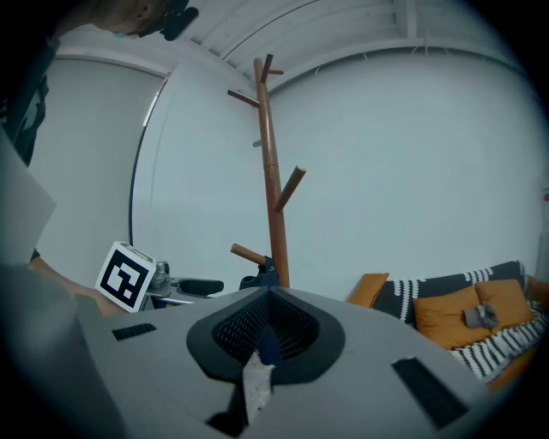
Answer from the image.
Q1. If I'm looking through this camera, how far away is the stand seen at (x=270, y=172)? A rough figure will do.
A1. Estimated at 25 cm.

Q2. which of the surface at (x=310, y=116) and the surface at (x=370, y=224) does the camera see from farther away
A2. The surface at (x=310, y=116) is farther.

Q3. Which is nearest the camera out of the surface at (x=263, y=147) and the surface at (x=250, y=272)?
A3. The surface at (x=263, y=147) is closer.

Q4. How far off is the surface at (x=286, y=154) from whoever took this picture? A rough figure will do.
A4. I'd estimate 113 cm.

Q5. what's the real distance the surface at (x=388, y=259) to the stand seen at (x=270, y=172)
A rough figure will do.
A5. Roughly 95 cm.

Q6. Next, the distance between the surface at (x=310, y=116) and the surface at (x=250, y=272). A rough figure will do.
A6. Just about 148 cm.

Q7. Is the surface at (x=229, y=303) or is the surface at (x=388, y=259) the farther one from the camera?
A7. The surface at (x=388, y=259), by depth.

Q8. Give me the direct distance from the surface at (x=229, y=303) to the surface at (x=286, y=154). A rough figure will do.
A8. Approximately 126 cm.

